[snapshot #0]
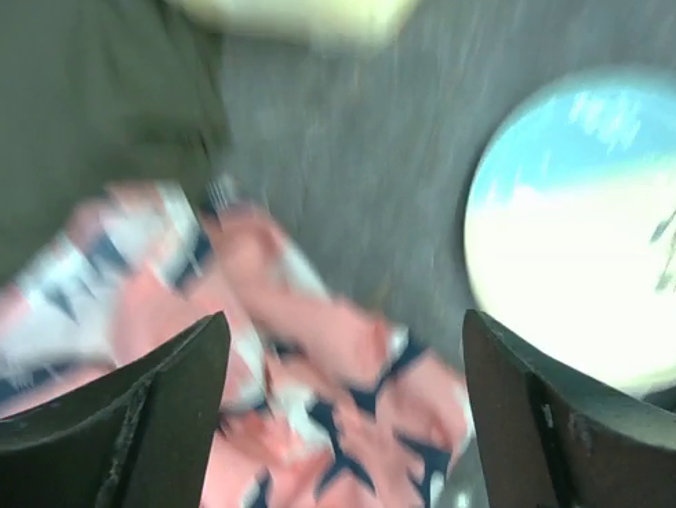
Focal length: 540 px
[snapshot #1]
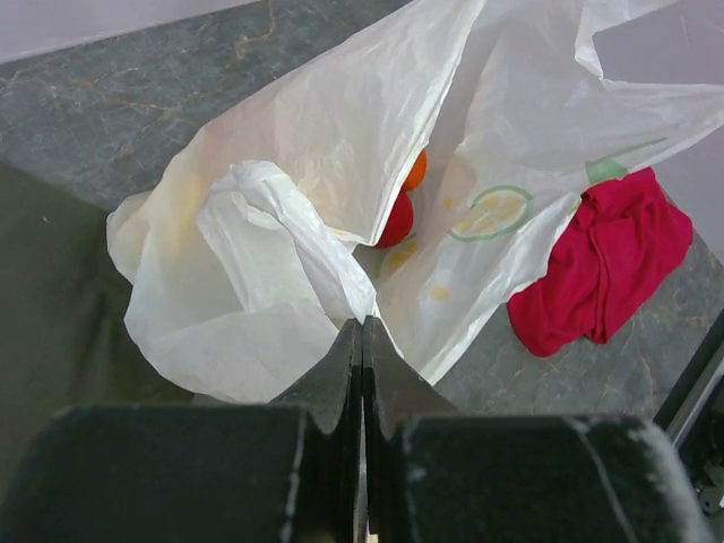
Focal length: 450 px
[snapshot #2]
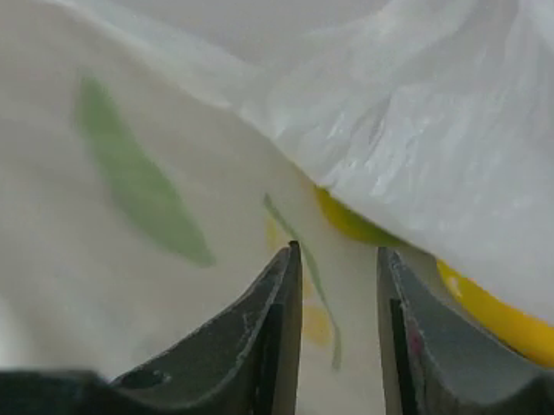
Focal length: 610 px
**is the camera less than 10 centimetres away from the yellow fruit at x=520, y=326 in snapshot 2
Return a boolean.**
False

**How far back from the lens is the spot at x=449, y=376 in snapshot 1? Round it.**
47 centimetres

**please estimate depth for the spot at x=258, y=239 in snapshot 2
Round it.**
33 centimetres

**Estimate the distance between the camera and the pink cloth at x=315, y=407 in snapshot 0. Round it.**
33 centimetres

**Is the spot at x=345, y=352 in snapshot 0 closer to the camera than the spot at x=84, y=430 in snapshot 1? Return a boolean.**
False

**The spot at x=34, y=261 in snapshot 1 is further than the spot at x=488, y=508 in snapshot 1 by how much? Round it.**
30 centimetres

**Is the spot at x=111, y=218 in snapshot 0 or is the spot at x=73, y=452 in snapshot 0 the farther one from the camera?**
The spot at x=111, y=218 in snapshot 0

